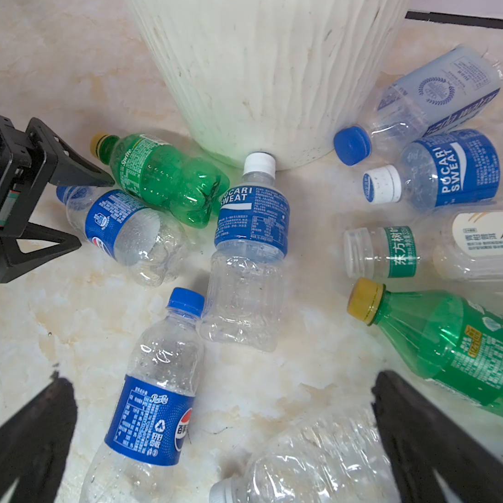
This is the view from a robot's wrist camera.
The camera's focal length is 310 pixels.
The side of the gripper that the larger green bottle at (501,362) is on is the right.
Relative to the end effector, the Pocari bottle at (251,238) falls on the right.
Ignoring sideways offset, the Pocari bottle at (251,238) is ahead of the fingertips along the gripper's pointing direction by 15 cm.
The larger green bottle at (501,362) appears at a camera distance of 19 cm.
